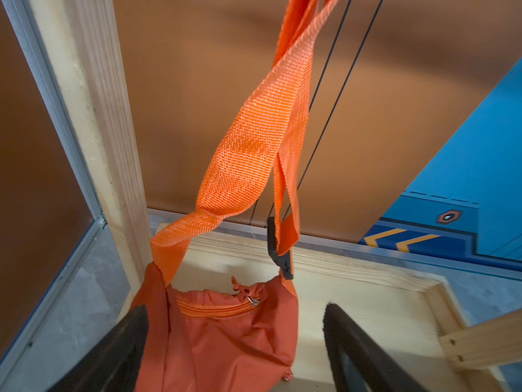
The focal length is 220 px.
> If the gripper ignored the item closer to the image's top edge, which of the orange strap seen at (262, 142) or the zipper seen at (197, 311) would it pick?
The zipper.
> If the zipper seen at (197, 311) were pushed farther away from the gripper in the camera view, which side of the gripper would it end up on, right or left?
Left.
